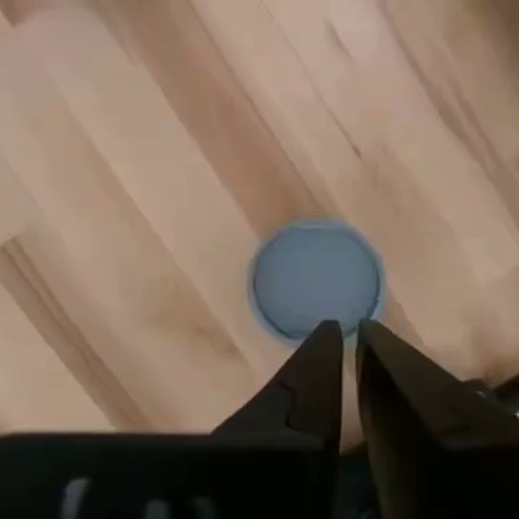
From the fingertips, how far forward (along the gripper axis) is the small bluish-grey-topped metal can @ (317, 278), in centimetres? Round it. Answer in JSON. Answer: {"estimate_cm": 15}
